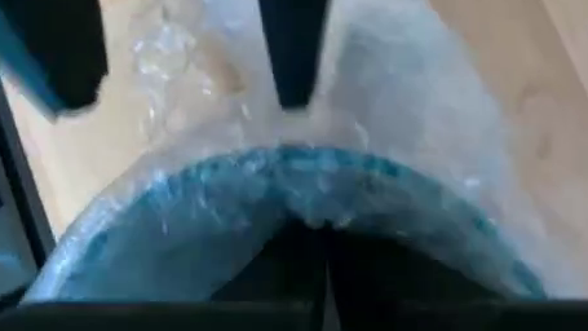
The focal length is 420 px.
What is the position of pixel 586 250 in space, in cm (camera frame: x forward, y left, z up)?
(15.8, -11.0, -3.2)

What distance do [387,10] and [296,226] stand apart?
0.107 meters

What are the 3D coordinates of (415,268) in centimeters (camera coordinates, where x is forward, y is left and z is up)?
(6.7, -1.9, -1.6)

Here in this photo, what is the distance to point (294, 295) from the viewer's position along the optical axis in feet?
0.193

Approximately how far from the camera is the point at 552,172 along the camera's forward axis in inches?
6.25

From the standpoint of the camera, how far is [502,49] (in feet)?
0.523

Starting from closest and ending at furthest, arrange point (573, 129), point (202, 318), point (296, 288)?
1. point (202, 318)
2. point (296, 288)
3. point (573, 129)

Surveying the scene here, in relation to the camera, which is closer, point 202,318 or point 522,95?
point 202,318

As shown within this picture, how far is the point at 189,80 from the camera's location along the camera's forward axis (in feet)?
0.582

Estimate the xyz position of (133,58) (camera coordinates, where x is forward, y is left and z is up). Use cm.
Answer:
(18.2, 7.1, 4.7)

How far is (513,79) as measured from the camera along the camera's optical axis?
0.523ft

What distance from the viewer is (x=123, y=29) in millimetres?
182

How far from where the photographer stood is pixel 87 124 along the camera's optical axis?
0.187 m

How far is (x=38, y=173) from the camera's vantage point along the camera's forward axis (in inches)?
7.47

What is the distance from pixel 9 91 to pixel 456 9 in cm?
19.9

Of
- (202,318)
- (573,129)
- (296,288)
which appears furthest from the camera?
(573,129)

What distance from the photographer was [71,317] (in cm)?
3.4

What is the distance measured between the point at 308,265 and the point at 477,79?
12.6 centimetres

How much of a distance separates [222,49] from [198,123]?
0.033m

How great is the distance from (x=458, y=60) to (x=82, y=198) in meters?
0.171

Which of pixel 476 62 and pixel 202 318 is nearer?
pixel 202 318

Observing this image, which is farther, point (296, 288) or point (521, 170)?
point (521, 170)

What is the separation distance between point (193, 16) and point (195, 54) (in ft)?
0.054
